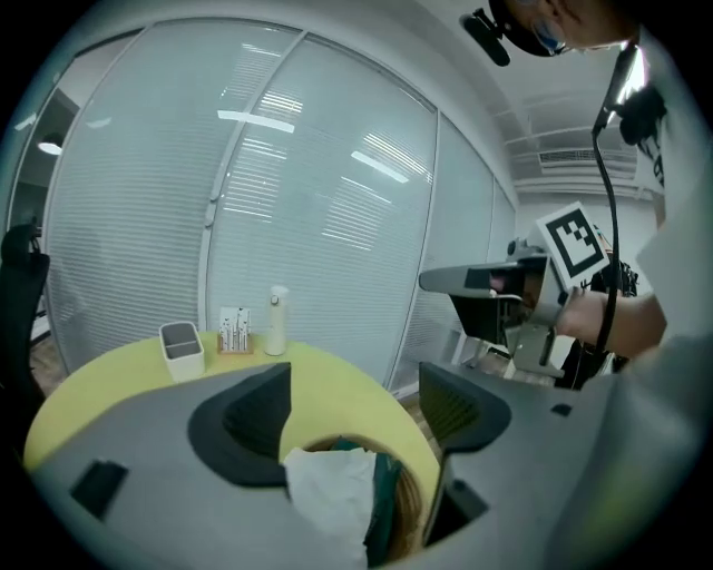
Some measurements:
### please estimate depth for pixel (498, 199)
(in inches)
58.7

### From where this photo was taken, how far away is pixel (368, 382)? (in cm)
41.6

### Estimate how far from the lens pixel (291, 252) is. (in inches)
24.6

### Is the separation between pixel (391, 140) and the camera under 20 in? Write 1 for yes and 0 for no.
0

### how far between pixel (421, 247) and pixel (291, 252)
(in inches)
29.0

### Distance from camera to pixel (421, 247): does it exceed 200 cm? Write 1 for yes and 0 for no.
0

